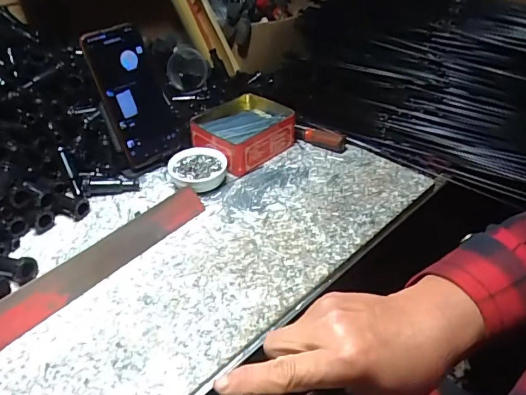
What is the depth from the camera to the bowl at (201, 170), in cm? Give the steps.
Edge pixels: (167, 169), (227, 169)
Physical size parallel to the image plane ~ 7.6 cm
Apparent size = 227 - 167 = 60 px
Focal length ~ 430 px
Depth = focal length * physical size / apparent size = 430 * 7.6 / 60 = 54.5 cm
